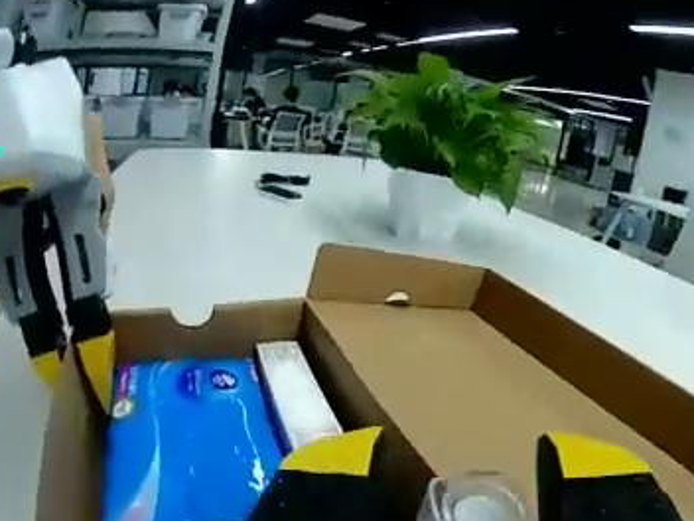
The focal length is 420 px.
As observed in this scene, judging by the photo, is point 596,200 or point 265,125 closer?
point 596,200

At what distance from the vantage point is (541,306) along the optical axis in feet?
0.912

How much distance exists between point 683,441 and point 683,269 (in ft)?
2.781

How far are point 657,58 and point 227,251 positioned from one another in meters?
5.113

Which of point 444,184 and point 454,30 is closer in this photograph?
point 444,184

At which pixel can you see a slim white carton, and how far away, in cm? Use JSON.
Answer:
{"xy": [300, 389], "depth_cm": 22.3}

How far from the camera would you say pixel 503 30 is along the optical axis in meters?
4.132

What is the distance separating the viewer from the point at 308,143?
5413mm

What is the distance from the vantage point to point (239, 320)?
0.258 metres

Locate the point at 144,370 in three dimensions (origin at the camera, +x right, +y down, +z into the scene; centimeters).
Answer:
(-12.7, 6.5, 22.8)

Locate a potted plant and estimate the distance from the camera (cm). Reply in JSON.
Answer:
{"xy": [456, 131], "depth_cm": 63.8}

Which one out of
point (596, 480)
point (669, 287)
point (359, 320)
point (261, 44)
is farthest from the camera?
point (261, 44)

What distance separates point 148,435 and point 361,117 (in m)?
0.678

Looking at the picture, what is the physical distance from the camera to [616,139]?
4146mm

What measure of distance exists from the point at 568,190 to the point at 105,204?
5278 mm

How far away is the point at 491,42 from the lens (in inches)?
176.10

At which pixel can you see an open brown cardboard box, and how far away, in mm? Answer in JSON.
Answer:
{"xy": [476, 379], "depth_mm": 223}

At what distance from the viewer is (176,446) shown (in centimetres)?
17.7

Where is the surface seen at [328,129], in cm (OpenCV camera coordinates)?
(-29.7, -174.0, 539.9)

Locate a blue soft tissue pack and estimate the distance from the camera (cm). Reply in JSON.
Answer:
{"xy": [192, 450], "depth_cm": 17.7}

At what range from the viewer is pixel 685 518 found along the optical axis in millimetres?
117
